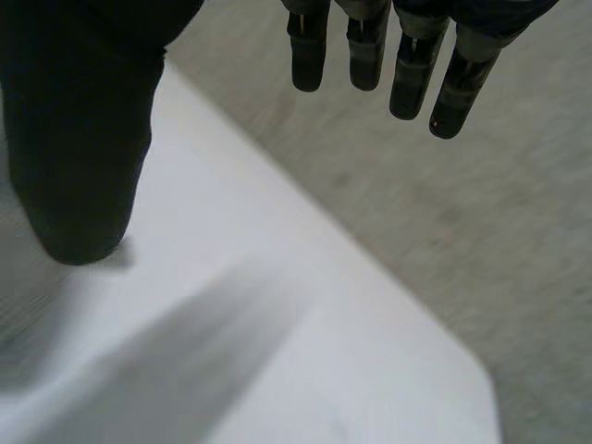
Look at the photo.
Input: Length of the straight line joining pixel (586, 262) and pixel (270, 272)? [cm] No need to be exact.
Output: 50 cm
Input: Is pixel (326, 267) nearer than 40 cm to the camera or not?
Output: No
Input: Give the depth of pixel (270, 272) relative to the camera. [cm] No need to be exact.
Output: 46 cm
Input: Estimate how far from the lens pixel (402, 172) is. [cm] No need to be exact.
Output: 65 cm
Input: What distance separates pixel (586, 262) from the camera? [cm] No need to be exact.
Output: 57 cm
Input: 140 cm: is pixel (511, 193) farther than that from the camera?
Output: No
